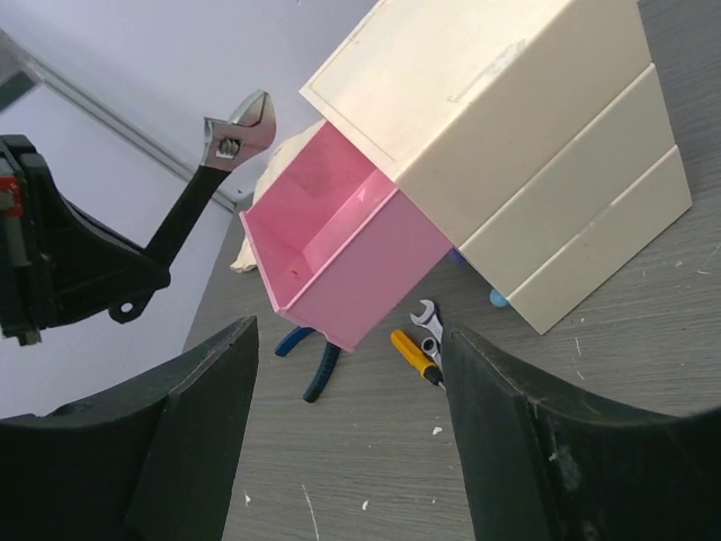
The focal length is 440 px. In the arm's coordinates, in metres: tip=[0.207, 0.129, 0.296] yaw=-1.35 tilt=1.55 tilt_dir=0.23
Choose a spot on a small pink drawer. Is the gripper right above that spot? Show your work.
Small pink drawer: pixel (309, 231)
Where the gripper would land: (600, 487)
Error right in the picture ≈ -0.144 m
Error up in the picture ≈ 0.220 m
Picture right, in the arm's axes = (cos(yaw), sin(yaw)) = (cos(-1.35), sin(-1.35)) = (0.219, -0.976)
Picture up, in the arm's axes = (-sin(yaw), cos(yaw)) = (0.976, 0.219)
Move = error right × picture right + error up × picture up = -0.144 × (0.219, -0.976) + 0.220 × (0.976, 0.219) = (0.183, 0.189) m
Target = tip + move = (0.207, 0.129) + (0.183, 0.189) = (0.390, 0.318) m
Length of the move = √(0.183² + 0.189²) = 0.263 m
Lined up (within 0.02 m)? 0.263 ≥ 0.02, so no
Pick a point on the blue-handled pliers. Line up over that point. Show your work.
Blue-handled pliers: pixel (329, 363)
Where the gripper would land: (600, 487)
Error right in the picture ≈ -0.264 m
Error up in the picture ≈ 0.184 m
Picture right, in the arm's axes = (cos(yaw), sin(yaw)) = (cos(-1.35), sin(-1.35)) = (0.219, -0.976)
Picture up, in the arm's axes = (-sin(yaw), cos(yaw)) = (0.976, 0.219)
Move = error right × picture right + error up × picture up = -0.264 × (0.219, -0.976) + 0.184 × (0.976, 0.219) = (0.122, 0.298) m
Target = tip + move = (0.207, 0.129) + (0.122, 0.298) = (0.329, 0.427) m
Length of the move = √(0.122² + 0.298²) = 0.322 m
Lined up to begin with (within 0.02 m)? 0.322 ≥ 0.02, so no
